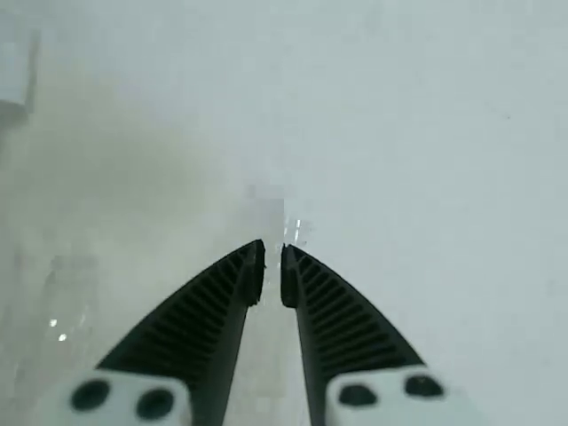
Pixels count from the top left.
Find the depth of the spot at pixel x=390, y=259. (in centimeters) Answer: 19.6 centimeters.
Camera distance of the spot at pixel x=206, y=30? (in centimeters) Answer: Approximately 17.0 centimeters.
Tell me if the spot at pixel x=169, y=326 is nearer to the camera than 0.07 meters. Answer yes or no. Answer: no
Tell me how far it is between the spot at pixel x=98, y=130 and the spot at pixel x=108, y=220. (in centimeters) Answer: approx 4.0 centimeters
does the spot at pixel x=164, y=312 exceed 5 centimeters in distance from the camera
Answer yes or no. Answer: yes
